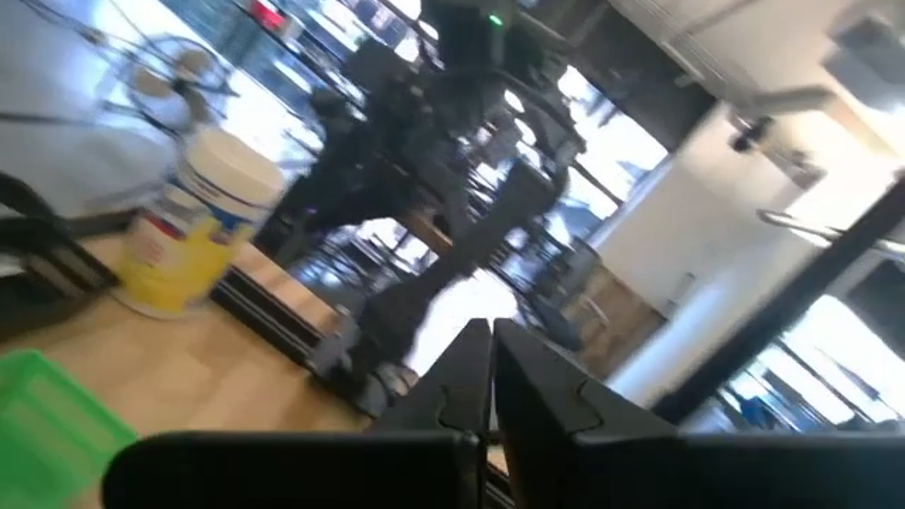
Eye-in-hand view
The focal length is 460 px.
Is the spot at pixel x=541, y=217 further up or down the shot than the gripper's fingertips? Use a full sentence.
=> In the shot, the spot at pixel x=541, y=217 appears further up.
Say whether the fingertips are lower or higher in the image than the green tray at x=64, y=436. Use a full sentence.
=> In the image, the fingertips appear higher than the green tray at x=64, y=436.
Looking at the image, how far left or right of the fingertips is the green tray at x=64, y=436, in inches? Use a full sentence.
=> The arm's lateral step to align the jaws with the green tray is 12.1 inches left.
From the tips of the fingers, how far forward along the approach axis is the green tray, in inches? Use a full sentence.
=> The forward offset of the green tray from the gripper's fingertips along the tool axis is 7.1 inches.
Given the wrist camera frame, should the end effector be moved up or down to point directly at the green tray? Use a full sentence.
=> In the wrist camera image, pointing straight at the green tray requires the gripper to move down.
